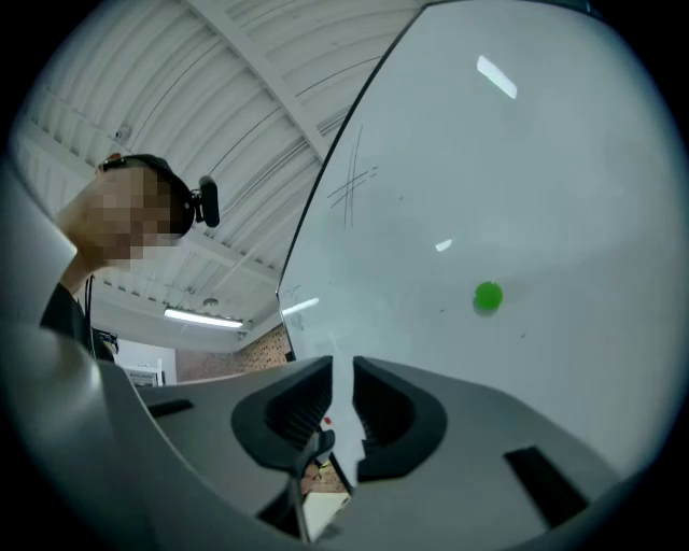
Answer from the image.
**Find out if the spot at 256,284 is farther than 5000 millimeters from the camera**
No.

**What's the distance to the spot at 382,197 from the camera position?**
Roughly 262 millimeters.

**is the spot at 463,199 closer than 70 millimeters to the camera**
No.

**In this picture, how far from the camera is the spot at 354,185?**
Roughly 316 millimeters.

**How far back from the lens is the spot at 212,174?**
Roughly 1083 millimeters.

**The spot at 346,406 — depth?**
Roughly 358 millimeters.

